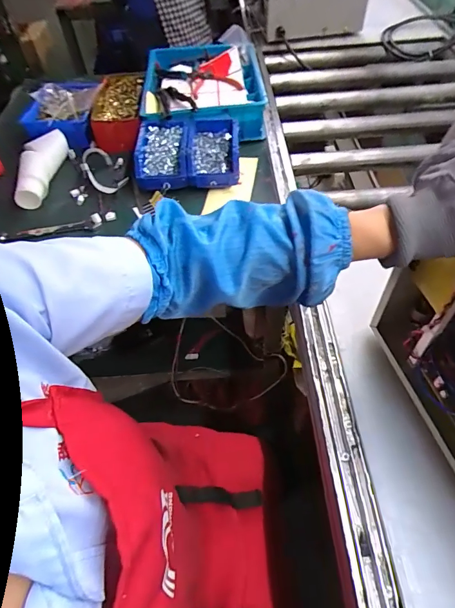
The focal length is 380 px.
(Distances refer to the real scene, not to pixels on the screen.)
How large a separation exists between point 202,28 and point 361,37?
1.863ft

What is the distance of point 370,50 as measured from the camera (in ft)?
4.250

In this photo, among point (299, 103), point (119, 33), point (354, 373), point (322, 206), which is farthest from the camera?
point (119, 33)

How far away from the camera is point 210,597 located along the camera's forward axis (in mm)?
488

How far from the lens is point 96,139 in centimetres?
88.8

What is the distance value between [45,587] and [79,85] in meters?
1.115

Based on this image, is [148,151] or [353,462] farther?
[148,151]

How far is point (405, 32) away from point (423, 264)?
1.292 meters

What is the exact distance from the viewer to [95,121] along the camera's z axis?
2.800ft

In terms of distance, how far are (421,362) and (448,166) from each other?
0.277 m

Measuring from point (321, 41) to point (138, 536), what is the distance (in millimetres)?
1563

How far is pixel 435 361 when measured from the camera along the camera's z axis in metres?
0.484

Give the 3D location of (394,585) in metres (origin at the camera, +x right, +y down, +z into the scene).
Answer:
(0.170, 0.287, 0.391)

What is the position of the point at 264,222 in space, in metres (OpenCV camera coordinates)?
(0.032, -0.071, 0.333)

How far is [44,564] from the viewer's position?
18.7cm

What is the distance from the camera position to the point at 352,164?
3.001 feet

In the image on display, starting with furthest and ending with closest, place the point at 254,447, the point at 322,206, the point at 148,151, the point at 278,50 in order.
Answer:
the point at 278,50 > the point at 148,151 > the point at 254,447 > the point at 322,206

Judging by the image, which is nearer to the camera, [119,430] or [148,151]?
[119,430]

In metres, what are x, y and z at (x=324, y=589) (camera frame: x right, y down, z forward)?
(0.184, 0.540, 0.726)

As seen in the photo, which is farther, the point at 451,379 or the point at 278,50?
the point at 278,50

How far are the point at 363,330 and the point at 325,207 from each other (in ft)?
1.004

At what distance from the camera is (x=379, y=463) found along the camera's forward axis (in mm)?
464

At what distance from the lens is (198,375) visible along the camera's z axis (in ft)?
3.400
